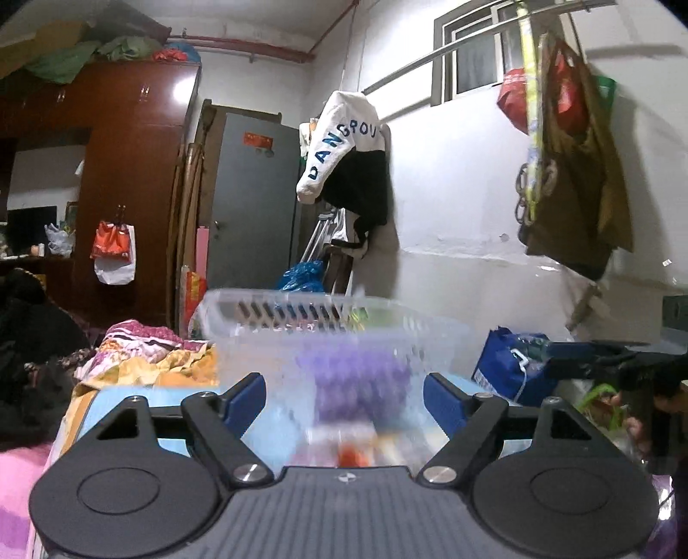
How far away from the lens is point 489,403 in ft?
0.307

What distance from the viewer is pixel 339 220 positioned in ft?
5.342

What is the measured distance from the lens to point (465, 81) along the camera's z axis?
1.124m

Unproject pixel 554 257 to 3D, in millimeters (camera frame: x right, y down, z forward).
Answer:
(476, -110, 610)

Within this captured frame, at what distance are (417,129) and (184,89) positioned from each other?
181.3 centimetres

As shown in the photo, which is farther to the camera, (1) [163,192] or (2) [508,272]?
(1) [163,192]

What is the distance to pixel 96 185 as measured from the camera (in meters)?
1.670

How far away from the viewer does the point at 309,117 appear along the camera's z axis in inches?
98.31

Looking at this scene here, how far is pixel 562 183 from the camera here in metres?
0.531

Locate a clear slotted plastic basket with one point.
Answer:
(275,339)

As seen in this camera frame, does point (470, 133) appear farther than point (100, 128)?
No

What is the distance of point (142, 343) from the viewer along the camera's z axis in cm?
100.3

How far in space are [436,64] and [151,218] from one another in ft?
6.698

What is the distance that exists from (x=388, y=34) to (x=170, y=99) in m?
1.600

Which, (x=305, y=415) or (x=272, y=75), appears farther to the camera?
(x=272, y=75)

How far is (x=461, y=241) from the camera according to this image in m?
1.102

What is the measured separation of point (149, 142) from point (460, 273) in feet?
7.285

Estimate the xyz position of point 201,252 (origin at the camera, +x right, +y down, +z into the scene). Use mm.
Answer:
(-1195, -447, 2460)

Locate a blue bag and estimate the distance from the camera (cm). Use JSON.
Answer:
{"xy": [511, 366], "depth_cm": 73.8}

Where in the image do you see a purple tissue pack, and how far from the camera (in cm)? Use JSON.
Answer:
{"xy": [359, 379], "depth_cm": 29.1}
